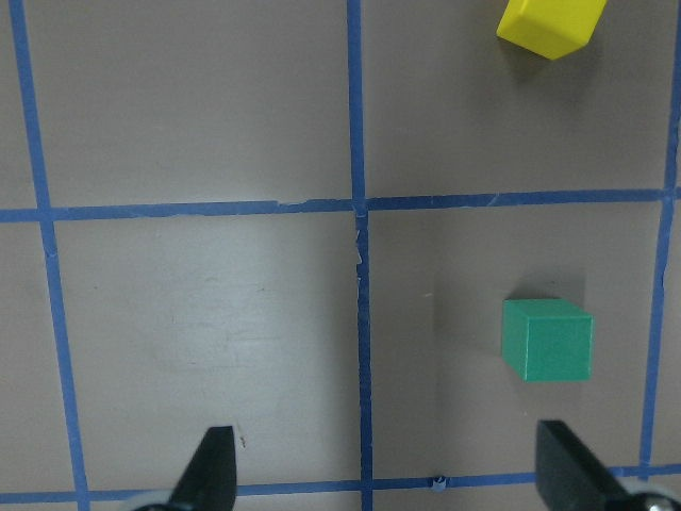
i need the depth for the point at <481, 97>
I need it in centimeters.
36.4

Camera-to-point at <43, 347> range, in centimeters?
38.7

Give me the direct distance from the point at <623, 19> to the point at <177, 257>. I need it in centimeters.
37.3

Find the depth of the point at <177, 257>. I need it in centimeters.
37.8

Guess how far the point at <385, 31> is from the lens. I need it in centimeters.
35.4

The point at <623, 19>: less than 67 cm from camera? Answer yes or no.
Yes

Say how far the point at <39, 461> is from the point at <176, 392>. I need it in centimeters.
13.0

